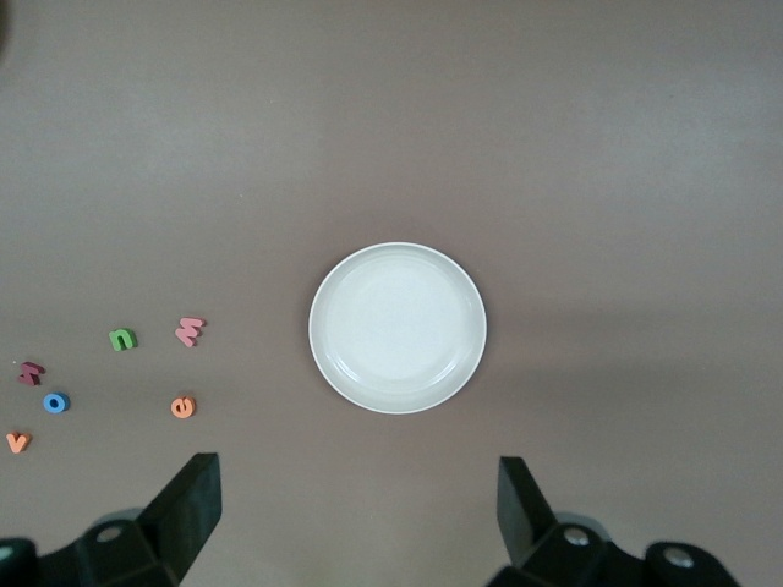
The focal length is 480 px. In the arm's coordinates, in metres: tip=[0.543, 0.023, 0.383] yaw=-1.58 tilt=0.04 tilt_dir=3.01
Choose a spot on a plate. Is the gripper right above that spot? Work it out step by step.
Plate: at (398, 317)
Going straight down, the gripper lands at: (383, 294)
Error right in the picture ≈ 0.016 m
Error up in the picture ≈ -0.027 m
Picture right, in the arm's axes = (cos(yaw), sin(yaw)) = (cos(-1.58), sin(-1.58)) = (-0.009, -1.000)
Picture up, in the arm's axes = (-sin(yaw), cos(yaw)) = (1.000, -0.009)
Move = error right * picture right + error up * picture up = 0.016 * (-0.009, -1.000) + (-0.027) * (1.000, -0.009) = (-0.027, -0.016) m
New position = tip + move = (0.543, 0.023) + (-0.027, -0.016) = (0.516, 0.007) m
Distance to move = sqrt((-0.027)^2 + (-0.016)^2) = 0.031 m
Lined up (within 0.02 m)? 0.031 >= 0.02, so no
